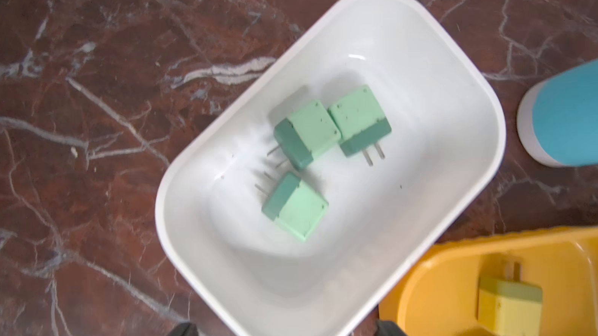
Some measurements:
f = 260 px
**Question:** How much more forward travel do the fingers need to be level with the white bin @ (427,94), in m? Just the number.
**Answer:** 0.177

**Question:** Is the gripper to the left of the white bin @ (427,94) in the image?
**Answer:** yep

